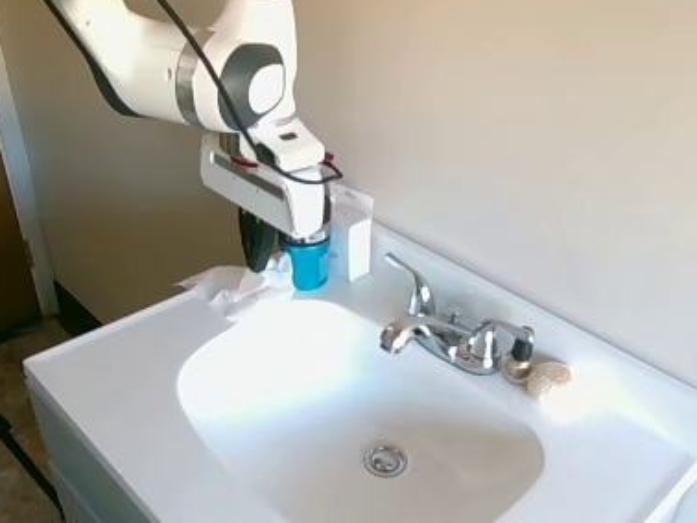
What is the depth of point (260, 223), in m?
0.875
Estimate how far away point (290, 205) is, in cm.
79.7
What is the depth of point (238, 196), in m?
0.878
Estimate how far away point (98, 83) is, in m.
0.713
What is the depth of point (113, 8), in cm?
66.2
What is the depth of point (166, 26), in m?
0.706
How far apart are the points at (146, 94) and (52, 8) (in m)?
0.114
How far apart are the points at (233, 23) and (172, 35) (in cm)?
5.9
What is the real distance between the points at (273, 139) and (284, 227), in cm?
10.0
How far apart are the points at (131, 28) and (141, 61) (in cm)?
3.6
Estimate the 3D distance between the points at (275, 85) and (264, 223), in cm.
19.3
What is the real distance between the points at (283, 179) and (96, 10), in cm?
24.3
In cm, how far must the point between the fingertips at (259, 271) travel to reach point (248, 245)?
4.1
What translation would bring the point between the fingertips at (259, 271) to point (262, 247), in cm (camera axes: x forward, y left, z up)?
-3.6, -1.0, 2.8
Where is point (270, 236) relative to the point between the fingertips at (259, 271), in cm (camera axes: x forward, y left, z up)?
-3.9, -1.9, 4.2
